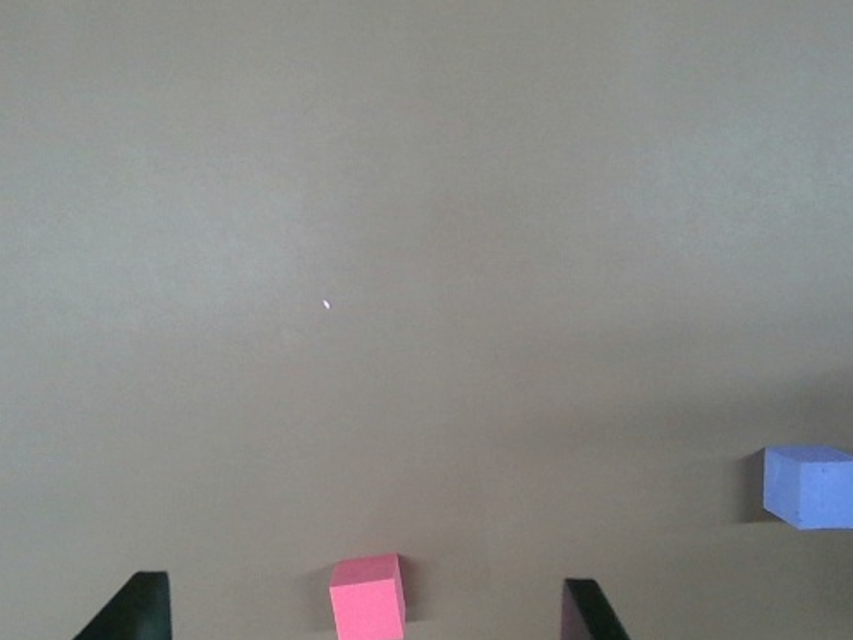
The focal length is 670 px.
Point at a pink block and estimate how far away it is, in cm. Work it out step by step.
Location: (366, 585)
Endpoints: (333, 604), (403, 596)
Size in pixels = √((403 - 333)² + (604 - 596)²) = 70 px
Real size ≈ 6.5 cm
Depth = focal length · real size / size in pixels = 670 · 6.5 / 70 = 62.2 cm
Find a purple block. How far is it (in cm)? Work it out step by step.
Location: (812, 489)
Endpoints: (814, 446), (814, 529)
Size in pixels = 529 - 446 = 83 px
Real size ≈ 7.7 cm
Depth = focal length · real size / size in pixels = 670 · 7.7 / 83 = 62.2 cm
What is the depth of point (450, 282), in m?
0.628
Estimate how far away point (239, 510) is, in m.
0.657
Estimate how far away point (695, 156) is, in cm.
61.3
